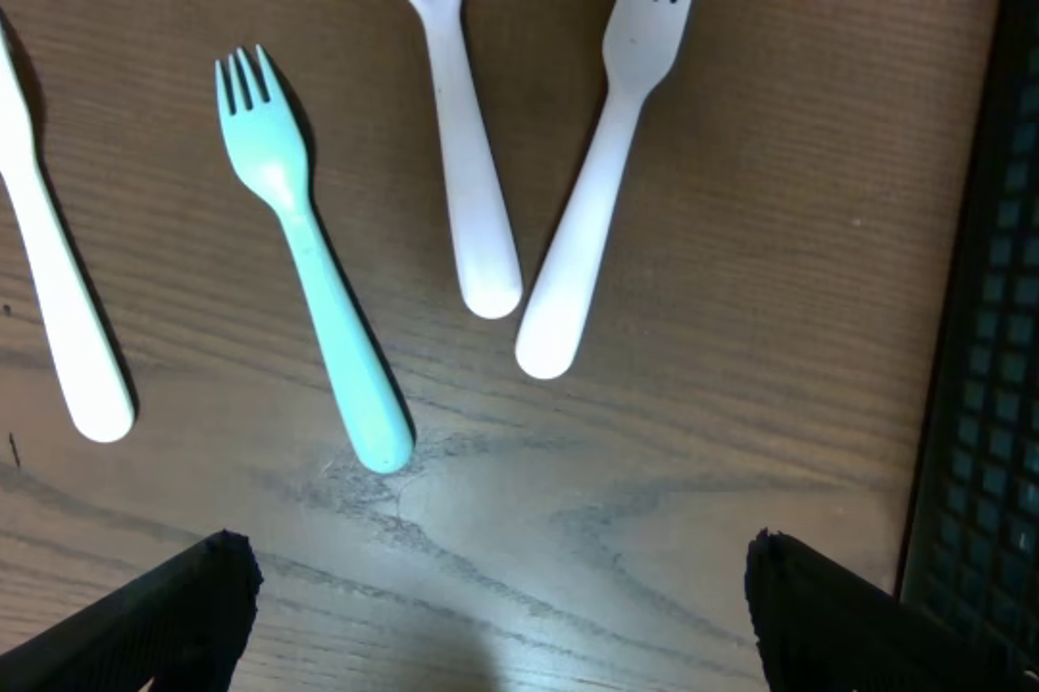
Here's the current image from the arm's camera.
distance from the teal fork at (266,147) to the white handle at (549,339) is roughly 119 millimetres
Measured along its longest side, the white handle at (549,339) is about 104 millimetres.
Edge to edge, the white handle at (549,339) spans 17 millimetres.
